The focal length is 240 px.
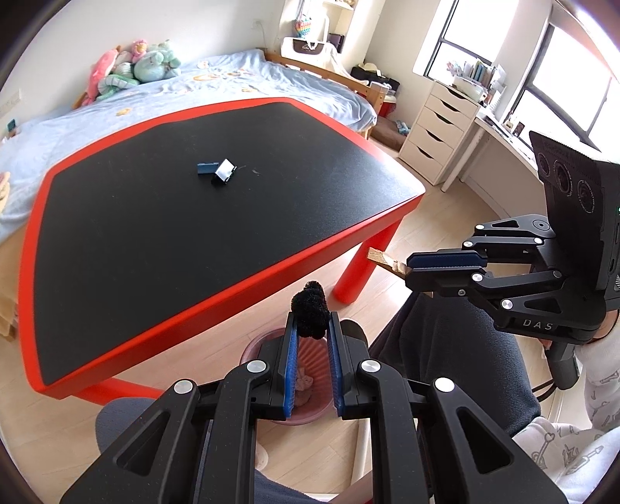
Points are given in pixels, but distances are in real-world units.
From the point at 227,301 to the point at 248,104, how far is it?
21.50 inches

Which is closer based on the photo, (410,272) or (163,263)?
(410,272)

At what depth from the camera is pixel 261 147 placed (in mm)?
386

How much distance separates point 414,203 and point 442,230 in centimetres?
92.6

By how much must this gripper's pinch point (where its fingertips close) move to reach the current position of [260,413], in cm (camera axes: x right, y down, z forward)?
(-1.7, 1.4, -6.5)

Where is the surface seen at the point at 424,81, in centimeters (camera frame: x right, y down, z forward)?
(100.2, -162.5, 151.0)

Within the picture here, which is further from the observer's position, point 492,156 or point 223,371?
point 492,156

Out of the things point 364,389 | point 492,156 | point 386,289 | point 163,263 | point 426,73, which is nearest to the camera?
point 364,389

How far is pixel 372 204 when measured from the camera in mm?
353

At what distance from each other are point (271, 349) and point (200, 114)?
0.579m

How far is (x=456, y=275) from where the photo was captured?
0.434 feet

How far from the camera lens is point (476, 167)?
1.561 m

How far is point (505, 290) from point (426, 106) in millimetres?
1625

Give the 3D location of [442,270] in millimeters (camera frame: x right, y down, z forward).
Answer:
(82, 5, 136)

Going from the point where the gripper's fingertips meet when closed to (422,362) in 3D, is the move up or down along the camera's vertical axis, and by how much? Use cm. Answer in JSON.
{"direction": "down", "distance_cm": 9.9}

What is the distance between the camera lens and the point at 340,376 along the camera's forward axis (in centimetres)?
7.6

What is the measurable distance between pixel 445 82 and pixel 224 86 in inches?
80.27

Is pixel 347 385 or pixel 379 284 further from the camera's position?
pixel 379 284

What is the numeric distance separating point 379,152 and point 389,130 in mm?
1532

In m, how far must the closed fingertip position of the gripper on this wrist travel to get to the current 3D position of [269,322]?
0.598

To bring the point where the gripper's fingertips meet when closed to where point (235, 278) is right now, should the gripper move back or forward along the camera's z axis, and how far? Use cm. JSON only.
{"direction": "forward", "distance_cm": 10.3}

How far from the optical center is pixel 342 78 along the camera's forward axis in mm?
929

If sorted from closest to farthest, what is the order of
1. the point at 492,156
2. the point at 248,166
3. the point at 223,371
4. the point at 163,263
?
the point at 163,263 → the point at 248,166 → the point at 223,371 → the point at 492,156

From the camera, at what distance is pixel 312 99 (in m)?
0.753

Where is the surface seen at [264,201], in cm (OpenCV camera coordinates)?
(-6.5, -8.3, 30.8)

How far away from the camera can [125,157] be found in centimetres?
30.9

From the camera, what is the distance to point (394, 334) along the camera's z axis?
1.154 feet
